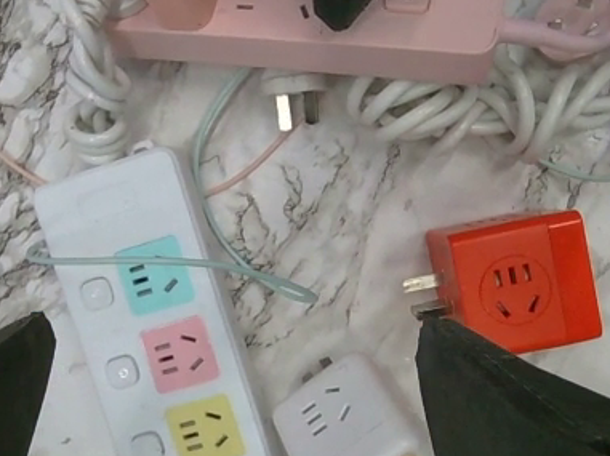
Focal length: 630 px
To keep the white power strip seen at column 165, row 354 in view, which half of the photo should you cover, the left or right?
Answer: right
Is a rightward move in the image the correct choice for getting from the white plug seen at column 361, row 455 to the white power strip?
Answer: no
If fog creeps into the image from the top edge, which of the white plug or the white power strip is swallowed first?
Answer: the white power strip
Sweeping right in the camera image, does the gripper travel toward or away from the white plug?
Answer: toward
